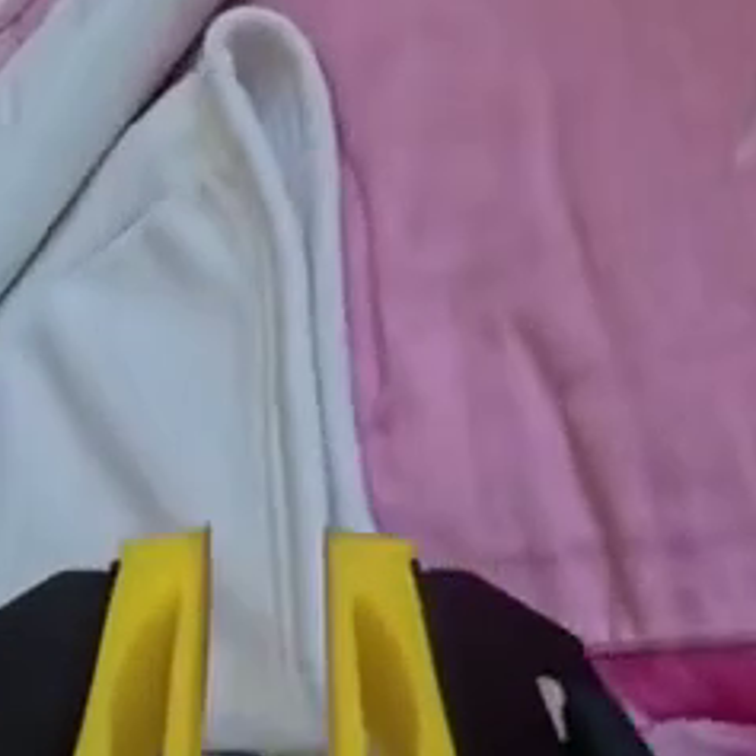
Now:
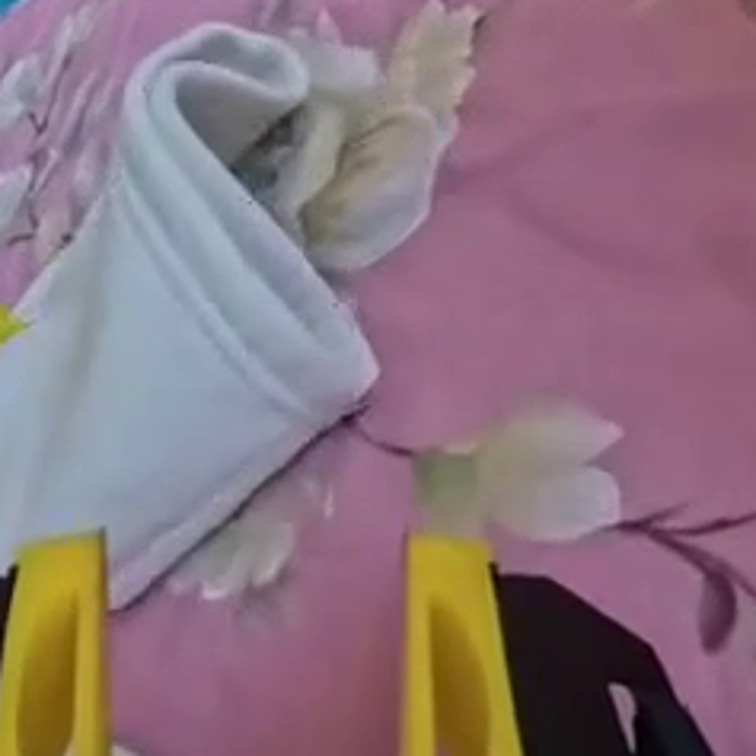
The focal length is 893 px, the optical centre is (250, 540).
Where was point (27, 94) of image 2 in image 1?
out of view
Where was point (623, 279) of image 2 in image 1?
out of view
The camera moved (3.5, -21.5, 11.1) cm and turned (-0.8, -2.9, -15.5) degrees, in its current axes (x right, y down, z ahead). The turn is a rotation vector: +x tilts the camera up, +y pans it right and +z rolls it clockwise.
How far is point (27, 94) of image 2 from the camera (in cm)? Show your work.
Match in image 1: out of view, so can't triangulate
Depth by eye ~ 50.3 cm
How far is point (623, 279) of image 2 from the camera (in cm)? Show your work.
Match in image 1: out of view, so can't triangulate
Depth by eye ~ 17.3 cm
